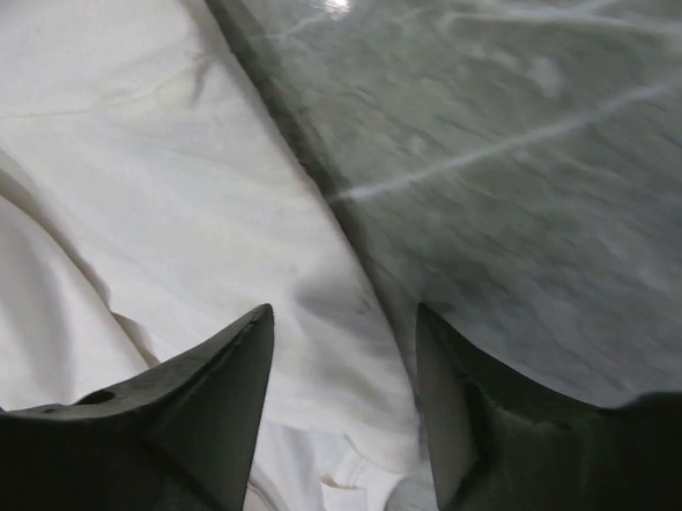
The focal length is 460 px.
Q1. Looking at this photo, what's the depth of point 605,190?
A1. 11 cm

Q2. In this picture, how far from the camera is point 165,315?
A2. 21 cm

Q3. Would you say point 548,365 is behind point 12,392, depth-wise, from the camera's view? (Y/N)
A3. N

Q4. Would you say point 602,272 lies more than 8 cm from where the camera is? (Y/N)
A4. Y

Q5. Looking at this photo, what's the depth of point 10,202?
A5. 19 cm

